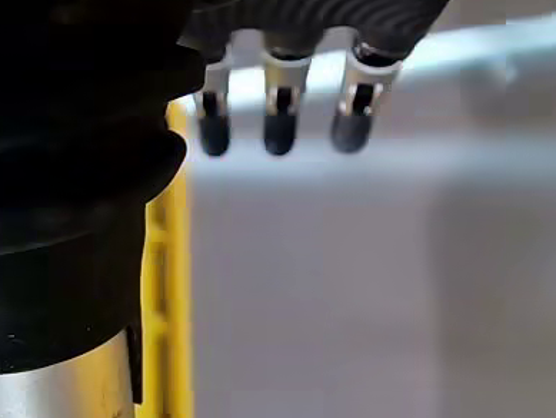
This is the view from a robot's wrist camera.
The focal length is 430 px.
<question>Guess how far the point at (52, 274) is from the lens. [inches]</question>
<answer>Looks like 2.5 inches.</answer>
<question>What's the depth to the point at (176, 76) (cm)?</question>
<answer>6.0 centimetres from the camera.</answer>
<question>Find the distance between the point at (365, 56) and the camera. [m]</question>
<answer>Approximately 0.133 metres.</answer>
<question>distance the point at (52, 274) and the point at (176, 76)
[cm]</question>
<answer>~3.6 centimetres</answer>
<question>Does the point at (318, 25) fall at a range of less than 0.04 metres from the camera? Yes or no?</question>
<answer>No</answer>
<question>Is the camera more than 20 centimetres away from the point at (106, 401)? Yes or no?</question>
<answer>No</answer>
